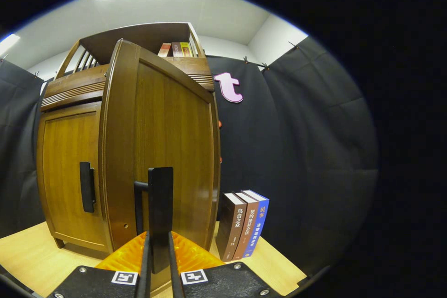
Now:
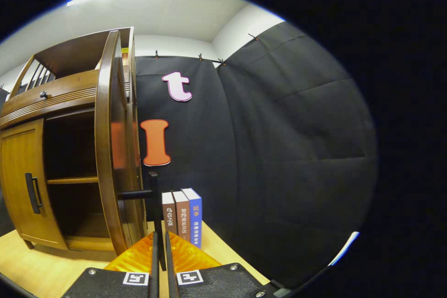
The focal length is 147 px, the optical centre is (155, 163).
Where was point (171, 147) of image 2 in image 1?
[224, 148]
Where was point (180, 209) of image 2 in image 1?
[250, 210]
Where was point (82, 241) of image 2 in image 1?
hidden
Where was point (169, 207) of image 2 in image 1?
[240, 208]
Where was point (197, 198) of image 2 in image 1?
[264, 199]
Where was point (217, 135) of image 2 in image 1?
[266, 139]
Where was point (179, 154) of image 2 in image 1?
[231, 156]
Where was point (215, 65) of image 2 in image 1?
[260, 69]
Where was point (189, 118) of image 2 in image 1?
[241, 120]
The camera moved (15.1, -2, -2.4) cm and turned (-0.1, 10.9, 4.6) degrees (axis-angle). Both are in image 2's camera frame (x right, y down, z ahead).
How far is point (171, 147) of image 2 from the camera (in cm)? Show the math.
Same point in image 1: (224, 148)
Lens distortion: too large to triangulate
Depth ≈ 94.3 cm
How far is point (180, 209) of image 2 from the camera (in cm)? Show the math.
Same point in image 1: (250, 210)
Lens distortion: too large to triangulate
Depth ≈ 44.0 cm
